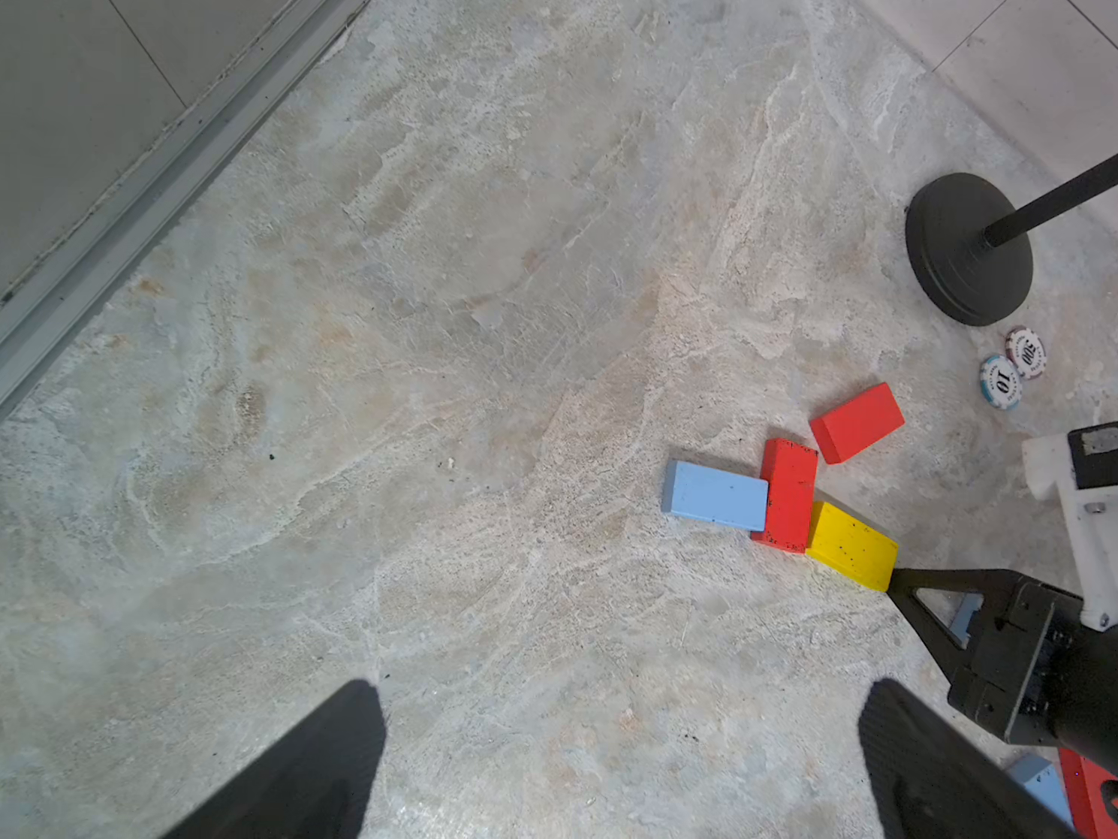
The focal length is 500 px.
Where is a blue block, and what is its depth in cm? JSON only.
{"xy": [712, 496], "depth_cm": 28.4}
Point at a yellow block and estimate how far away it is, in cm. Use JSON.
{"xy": [847, 546], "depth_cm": 30.2}
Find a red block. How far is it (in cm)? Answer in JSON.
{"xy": [857, 424], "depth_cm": 31.5}
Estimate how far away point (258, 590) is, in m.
0.23
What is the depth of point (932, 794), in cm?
7.3
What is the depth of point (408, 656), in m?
0.24
